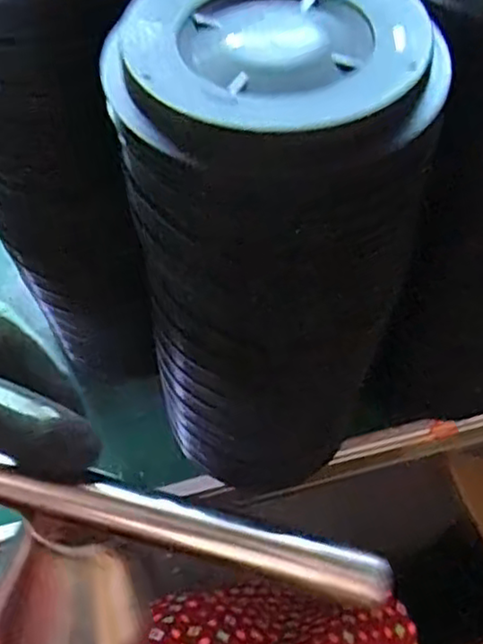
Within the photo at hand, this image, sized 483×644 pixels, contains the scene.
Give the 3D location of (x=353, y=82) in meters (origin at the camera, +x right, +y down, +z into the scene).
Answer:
(0.037, -0.079, 0.222)

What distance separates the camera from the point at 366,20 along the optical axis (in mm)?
240

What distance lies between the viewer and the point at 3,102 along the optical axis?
29.5cm

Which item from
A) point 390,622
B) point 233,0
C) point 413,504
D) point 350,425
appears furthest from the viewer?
point 413,504

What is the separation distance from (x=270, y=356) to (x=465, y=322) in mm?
117

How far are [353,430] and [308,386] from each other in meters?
0.056

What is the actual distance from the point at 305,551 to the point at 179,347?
0.582 ft

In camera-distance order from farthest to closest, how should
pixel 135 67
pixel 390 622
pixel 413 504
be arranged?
pixel 413 504 → pixel 390 622 → pixel 135 67

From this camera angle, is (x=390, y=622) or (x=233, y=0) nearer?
(x=233, y=0)

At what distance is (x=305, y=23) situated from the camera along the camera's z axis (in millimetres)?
247

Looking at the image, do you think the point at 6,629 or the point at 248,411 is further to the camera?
the point at 248,411

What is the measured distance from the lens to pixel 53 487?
0.230 meters

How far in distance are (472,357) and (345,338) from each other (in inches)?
3.45

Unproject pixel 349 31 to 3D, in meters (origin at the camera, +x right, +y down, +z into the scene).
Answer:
(0.038, -0.104, 0.239)

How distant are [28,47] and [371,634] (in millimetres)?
334

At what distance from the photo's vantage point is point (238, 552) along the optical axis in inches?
8.97

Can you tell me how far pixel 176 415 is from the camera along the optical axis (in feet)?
1.358

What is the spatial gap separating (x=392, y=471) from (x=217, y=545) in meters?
0.540

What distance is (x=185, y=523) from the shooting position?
0.229 meters

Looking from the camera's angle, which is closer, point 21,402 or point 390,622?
point 21,402

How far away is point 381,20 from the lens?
9.43 inches

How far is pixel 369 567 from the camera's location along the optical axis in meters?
0.227

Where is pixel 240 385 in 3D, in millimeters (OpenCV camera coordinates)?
(-1, 38, 410)
